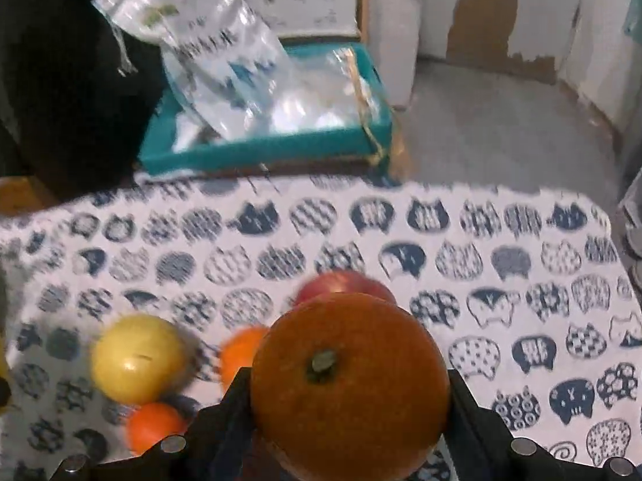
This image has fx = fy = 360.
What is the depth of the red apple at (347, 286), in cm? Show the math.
Real size ≈ 5.6 cm
Endpoints: (301, 288), (385, 286)
Size in pixels = sqrt((385 - 301)^2 + (288 - 286)^2) = 84 px
Distance from the camera = focal length * real size / size in pixels = 360 * 5.6 / 84 = 24.0 cm
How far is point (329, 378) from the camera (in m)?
0.090
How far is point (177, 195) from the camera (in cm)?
32.1
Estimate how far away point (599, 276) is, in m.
0.271
